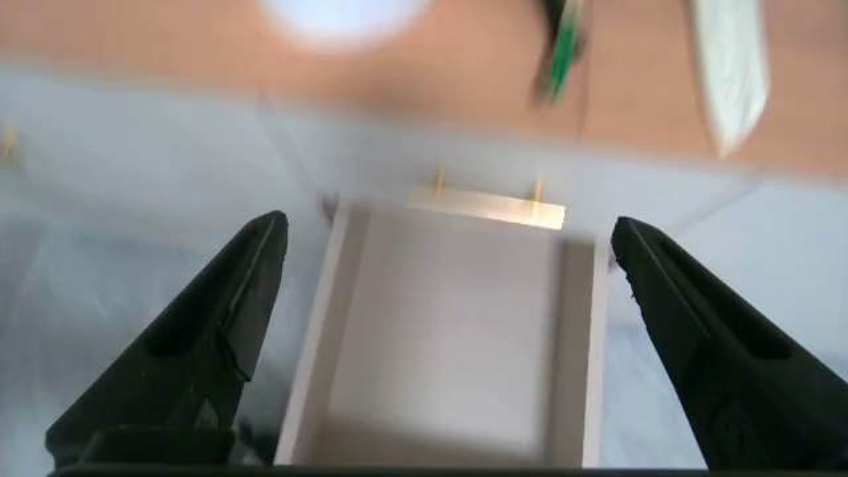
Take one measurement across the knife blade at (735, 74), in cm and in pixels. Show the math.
Physical size ≈ 5.2 cm
Edge pixels: (701, 79), (767, 71)
Size in pixels = √((767 - 701)² + (79 - 71)²) = 66 px
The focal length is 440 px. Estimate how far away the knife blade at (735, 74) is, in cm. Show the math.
Depth = focal length · physical size / size in pixels = 440 · 5.2 / 66 = 34.7 cm
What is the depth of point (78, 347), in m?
1.01
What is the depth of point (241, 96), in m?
0.31
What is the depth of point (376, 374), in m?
0.62
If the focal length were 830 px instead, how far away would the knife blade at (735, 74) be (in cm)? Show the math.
Depth = focal length · physical size / size in pixels = 830 · 5.2 / 66 = 65.4 cm
